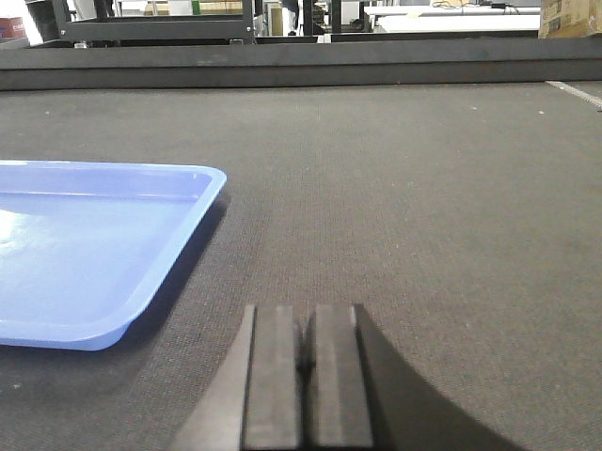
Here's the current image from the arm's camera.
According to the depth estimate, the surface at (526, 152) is 58.3 cm from the camera.
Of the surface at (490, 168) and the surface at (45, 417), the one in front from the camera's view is the surface at (45, 417).
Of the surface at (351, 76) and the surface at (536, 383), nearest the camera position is the surface at (536, 383).
